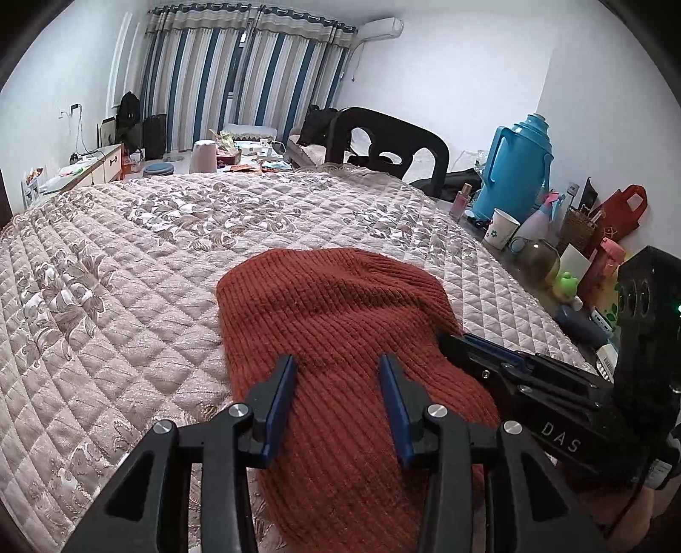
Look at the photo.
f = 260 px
Seen from the camera, of the spot at x=301, y=268 and the spot at x=317, y=220 the further one is the spot at x=317, y=220.
From where the picture was taken, the spot at x=244, y=383 is about 0.112 m away.
In this image, the depth of the spot at x=312, y=484 is roughly 0.078 m.
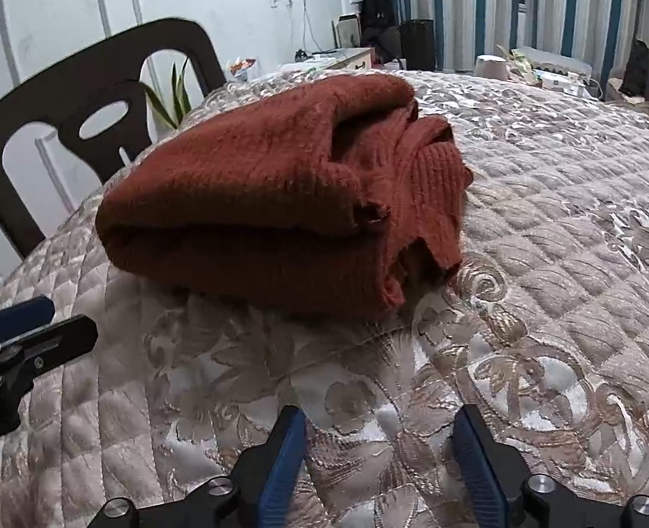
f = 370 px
Seen from the camera, of the spot at x=478, y=485 and the spot at x=123, y=191 the further one is the spot at x=123, y=191.
From where the picture was taken, the spot at x=604, y=210 is about 0.191 m away.
In this image, the depth of the spot at x=512, y=459 is roughly 0.072 m.
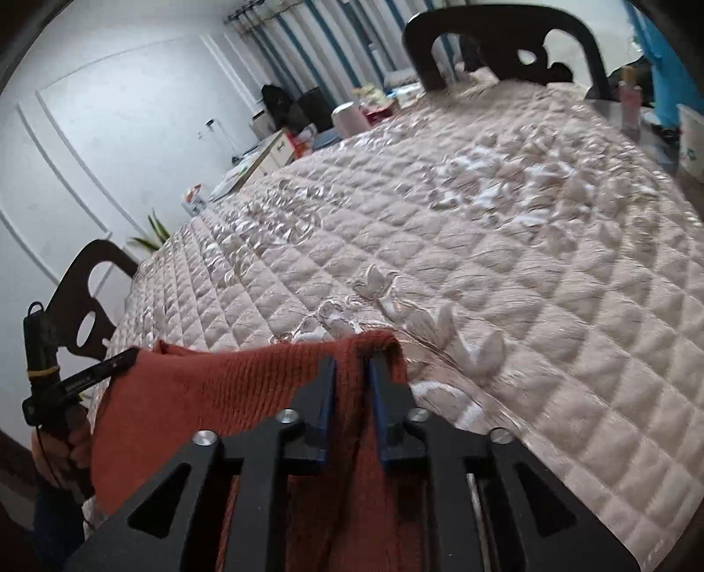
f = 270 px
Seen from the camera, of the spot at x=122, y=339 and the spot at x=482, y=369 the further one is the spot at x=122, y=339.
From where the picture was taken, the spot at x=189, y=123 is about 1.700 m away.
In this image, the depth of the spot at x=284, y=111 is roughly 2.842 m.
